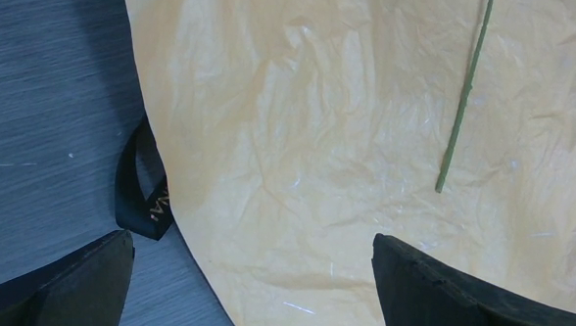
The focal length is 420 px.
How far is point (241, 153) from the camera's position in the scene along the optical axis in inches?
11.73

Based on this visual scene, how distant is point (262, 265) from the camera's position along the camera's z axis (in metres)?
0.335

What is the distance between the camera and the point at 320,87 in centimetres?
34.8

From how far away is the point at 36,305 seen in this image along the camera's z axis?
79 mm

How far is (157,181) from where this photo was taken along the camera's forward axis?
310 millimetres

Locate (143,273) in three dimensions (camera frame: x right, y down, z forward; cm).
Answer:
(-10.8, 8.3, 30.5)

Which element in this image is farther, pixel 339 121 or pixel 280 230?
pixel 339 121

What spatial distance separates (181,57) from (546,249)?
1.415 feet

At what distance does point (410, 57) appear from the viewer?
40.4 cm

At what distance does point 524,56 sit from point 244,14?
0.338 meters

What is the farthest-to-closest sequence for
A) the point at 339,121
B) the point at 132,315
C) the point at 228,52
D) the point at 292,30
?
the point at 339,121 > the point at 292,30 > the point at 132,315 > the point at 228,52

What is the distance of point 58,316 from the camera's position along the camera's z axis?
3.45 inches

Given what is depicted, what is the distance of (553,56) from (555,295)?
258 millimetres

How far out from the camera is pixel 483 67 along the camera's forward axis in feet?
1.453

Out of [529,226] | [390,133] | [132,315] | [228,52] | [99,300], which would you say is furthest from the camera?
[529,226]

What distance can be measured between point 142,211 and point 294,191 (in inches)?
4.85

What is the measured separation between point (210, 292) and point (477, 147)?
0.972 feet

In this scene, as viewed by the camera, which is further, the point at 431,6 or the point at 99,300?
the point at 431,6

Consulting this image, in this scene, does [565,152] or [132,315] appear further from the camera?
[565,152]

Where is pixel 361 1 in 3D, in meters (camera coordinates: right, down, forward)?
(0.063, -0.139, 0.378)

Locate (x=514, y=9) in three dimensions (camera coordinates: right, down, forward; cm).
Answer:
(23.5, -15.9, 46.4)

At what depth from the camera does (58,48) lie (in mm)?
288

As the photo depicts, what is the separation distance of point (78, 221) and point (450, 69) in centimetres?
35.8
